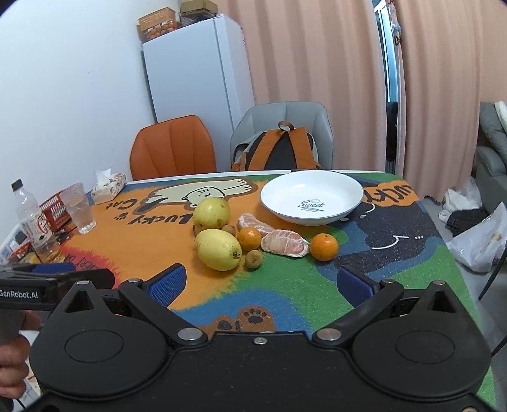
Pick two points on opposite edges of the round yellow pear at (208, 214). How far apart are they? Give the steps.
Actual span ≈ 7.3 cm
Edge pixels: (191, 218), (229, 210)
Span in pixels = √((229 - 191)² + (218 - 210)²) = 39 px
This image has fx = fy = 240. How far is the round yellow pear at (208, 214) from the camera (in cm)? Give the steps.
Distance from the camera = focal length · actual span / span in pixels = 240 · 7.3 / 39 = 44.9 cm
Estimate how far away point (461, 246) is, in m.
1.05
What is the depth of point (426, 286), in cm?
25.5
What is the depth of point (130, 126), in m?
1.11
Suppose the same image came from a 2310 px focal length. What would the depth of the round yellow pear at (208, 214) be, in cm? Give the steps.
Distance from the camera = focal length · actual span / span in pixels = 2310 · 7.3 / 39 = 432.4 cm
